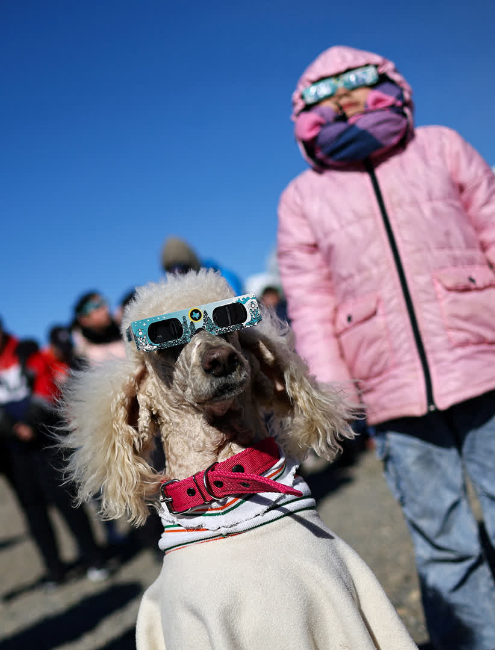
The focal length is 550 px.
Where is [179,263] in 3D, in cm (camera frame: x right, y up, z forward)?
(-40, 37, 327)

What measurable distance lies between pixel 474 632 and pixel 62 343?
3.98 metres

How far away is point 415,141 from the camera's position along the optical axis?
2.06 meters

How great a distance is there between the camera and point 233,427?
1.57 meters

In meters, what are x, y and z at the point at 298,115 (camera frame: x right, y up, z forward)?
(0.21, 0.85, 2.22)

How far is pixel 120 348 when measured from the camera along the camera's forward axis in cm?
362

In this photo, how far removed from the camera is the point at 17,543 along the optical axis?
6.34 metres

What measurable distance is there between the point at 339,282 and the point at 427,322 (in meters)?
0.35

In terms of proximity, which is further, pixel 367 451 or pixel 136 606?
pixel 367 451

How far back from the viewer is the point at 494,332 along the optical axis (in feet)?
6.26

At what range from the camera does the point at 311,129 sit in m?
2.11

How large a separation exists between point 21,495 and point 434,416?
10.9ft

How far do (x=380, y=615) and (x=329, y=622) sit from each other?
15 cm

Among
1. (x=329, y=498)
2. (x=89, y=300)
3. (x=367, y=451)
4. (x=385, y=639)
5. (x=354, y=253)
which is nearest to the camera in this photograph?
(x=385, y=639)

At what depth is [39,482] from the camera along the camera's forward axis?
412 centimetres

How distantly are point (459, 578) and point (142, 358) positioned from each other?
1.32m

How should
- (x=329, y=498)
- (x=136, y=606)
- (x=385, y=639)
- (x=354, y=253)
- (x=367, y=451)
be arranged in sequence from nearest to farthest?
(x=385, y=639) → (x=354, y=253) → (x=136, y=606) → (x=329, y=498) → (x=367, y=451)

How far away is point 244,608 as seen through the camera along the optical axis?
1293 millimetres

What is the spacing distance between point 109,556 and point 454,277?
13.1 feet

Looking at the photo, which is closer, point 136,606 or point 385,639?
point 385,639

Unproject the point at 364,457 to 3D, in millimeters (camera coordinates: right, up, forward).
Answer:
(1323, -1501, 6238)

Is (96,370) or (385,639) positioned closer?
(385,639)

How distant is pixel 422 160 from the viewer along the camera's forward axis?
201 centimetres
